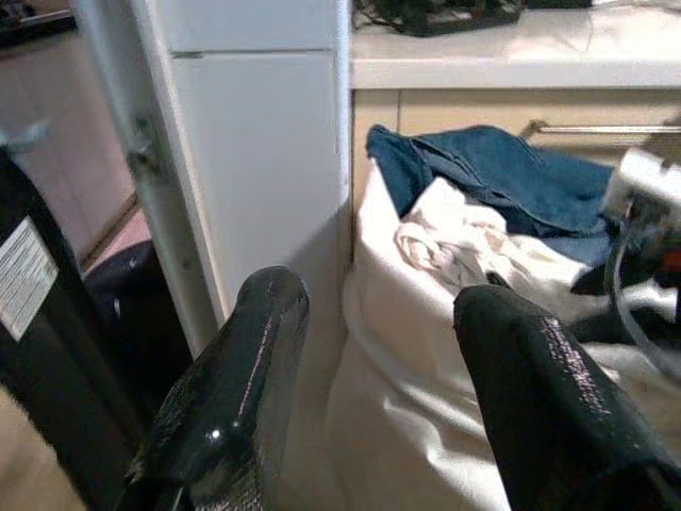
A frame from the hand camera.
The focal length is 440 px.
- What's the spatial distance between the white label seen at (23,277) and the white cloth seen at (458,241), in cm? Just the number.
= 30.4
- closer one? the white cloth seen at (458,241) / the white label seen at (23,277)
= white label
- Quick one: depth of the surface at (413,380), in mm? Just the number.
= 291
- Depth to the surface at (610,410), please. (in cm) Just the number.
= 5.8
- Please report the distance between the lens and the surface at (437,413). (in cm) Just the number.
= 27.9
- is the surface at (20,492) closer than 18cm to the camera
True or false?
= False
